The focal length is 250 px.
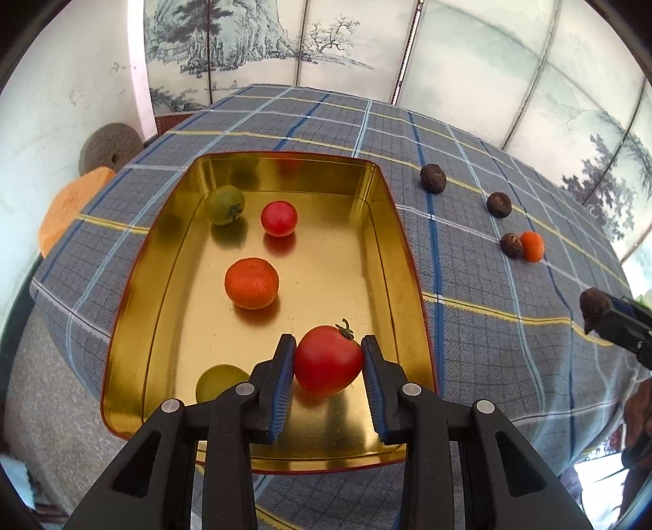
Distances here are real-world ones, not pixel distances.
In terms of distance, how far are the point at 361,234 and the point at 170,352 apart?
18.6 cm

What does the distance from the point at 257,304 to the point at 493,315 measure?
20.6 cm

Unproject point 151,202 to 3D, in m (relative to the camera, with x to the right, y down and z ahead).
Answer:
(-0.196, -0.083, 0.222)

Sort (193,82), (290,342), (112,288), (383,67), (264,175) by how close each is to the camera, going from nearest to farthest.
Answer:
(290,342), (112,288), (264,175), (383,67), (193,82)

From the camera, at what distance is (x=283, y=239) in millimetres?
212

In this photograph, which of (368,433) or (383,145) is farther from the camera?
(383,145)

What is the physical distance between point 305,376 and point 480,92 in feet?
3.444

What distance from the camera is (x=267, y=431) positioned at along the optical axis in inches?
2.51

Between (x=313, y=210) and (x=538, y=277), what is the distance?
0.294 metres

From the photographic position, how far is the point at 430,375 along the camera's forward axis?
113mm

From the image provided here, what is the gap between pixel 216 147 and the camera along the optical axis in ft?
0.962

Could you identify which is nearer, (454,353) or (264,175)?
(454,353)

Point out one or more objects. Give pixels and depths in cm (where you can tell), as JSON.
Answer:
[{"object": "orange mandarin", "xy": [252, 283], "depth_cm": 15.1}, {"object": "orange cushion", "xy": [69, 208]}, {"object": "small red tomato", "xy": [279, 218], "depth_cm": 19.3}, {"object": "gold-lined red toffee tin", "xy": [379, 228], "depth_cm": 21.0}, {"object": "green fruit", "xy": [224, 205], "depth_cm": 19.0}, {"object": "stone disc", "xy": [110, 147]}]

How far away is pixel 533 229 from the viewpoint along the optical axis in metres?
0.300

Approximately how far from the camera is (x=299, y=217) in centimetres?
22.8

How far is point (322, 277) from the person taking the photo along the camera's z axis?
195 millimetres

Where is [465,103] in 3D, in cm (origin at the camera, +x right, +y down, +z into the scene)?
(51.7, -64.5, 66.5)

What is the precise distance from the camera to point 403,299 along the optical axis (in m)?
0.162
